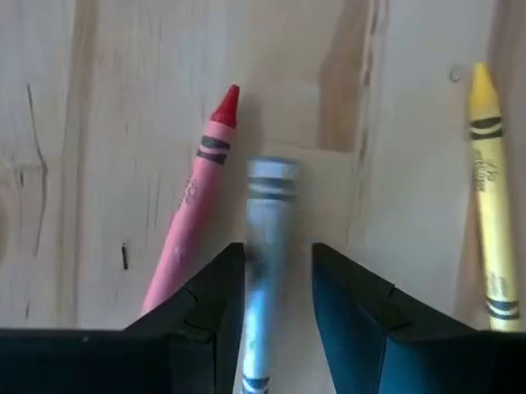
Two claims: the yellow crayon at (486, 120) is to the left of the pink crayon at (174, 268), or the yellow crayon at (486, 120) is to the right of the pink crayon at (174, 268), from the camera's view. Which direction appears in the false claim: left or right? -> Left.
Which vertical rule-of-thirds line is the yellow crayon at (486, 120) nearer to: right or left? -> Right.
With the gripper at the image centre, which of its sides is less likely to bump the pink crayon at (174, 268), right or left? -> Right.
